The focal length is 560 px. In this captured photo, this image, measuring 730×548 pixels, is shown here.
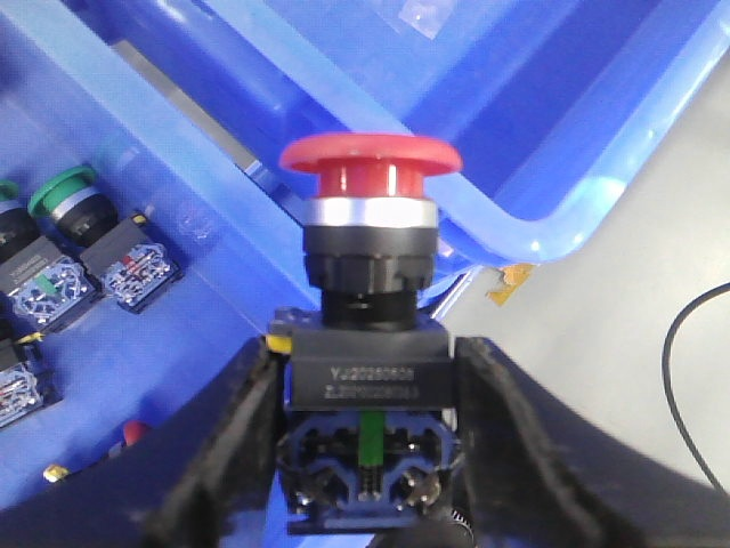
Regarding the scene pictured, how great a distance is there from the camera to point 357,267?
4.00 inches

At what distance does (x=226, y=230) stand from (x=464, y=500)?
4.31 inches

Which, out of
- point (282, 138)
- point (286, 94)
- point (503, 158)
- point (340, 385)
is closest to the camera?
point (340, 385)

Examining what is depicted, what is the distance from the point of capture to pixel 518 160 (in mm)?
385

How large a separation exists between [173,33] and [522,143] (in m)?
0.253

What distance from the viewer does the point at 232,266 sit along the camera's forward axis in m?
0.236

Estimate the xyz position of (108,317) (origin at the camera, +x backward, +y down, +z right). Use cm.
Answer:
(-30.6, 3.8, -14.0)

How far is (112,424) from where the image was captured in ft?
0.976

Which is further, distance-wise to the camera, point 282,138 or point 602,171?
point 282,138

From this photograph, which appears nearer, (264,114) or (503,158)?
(264,114)

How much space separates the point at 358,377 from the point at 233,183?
0.097m

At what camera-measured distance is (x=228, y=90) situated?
22.1 centimetres

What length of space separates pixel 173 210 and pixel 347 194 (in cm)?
14.7

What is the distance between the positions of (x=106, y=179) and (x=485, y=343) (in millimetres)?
248

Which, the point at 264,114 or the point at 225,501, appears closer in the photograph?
the point at 225,501

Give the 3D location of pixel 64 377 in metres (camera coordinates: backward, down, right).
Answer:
(-0.298, 0.068, -0.159)

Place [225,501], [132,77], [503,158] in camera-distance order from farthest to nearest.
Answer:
[503,158] > [132,77] > [225,501]

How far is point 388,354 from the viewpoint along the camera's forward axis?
0.102 m

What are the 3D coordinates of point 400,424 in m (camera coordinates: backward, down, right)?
(-0.105, 0.033, 0.007)

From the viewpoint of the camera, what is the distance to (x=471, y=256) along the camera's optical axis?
0.213 meters

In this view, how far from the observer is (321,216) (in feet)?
0.342

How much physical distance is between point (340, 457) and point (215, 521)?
35 mm

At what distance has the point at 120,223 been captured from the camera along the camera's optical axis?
11.46 inches
